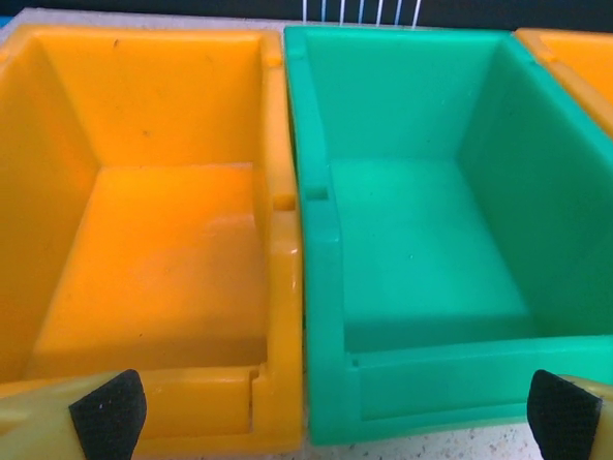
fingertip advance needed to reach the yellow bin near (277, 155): 7.0 centimeters
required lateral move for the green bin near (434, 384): Right
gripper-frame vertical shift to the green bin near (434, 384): Down: 2.2 centimeters
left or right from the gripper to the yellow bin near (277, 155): Left
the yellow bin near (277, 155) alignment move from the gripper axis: Left: 2.1 centimeters, up: 3.8 centimeters
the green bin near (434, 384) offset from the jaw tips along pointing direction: 2.5 centimeters
